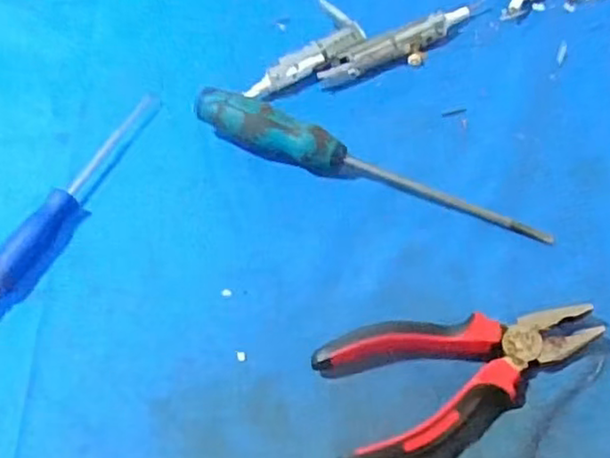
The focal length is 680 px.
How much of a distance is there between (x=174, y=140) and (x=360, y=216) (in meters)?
0.152

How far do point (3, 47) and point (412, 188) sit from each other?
35.6cm

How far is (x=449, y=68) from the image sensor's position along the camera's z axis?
500 millimetres

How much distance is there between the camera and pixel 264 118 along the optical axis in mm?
458

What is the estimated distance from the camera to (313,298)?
415mm

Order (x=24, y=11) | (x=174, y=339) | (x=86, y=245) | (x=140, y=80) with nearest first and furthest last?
(x=174, y=339) → (x=86, y=245) → (x=140, y=80) → (x=24, y=11)

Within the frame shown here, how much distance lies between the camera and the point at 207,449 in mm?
373

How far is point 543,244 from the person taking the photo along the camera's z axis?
41.4 centimetres

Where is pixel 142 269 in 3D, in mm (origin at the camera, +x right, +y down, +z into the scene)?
(-103, 26, 438)

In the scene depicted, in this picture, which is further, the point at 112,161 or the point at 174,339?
the point at 112,161

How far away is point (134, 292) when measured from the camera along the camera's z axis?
430mm

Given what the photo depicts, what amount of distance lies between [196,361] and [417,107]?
234mm

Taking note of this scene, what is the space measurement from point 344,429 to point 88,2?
1.407 ft

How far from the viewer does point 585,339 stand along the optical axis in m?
0.368

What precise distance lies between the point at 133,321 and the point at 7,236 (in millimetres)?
106

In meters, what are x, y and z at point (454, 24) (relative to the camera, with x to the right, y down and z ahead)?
(0.115, -0.158, 0.518)

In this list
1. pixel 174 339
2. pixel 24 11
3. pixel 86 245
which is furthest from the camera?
pixel 24 11

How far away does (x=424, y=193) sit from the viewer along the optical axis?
1.468ft

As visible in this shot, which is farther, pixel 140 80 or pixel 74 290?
pixel 140 80

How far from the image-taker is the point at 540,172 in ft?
1.450

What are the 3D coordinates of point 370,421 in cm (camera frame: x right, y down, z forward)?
(3.6, 10.5, 36.9)

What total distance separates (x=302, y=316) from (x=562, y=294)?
156 millimetres
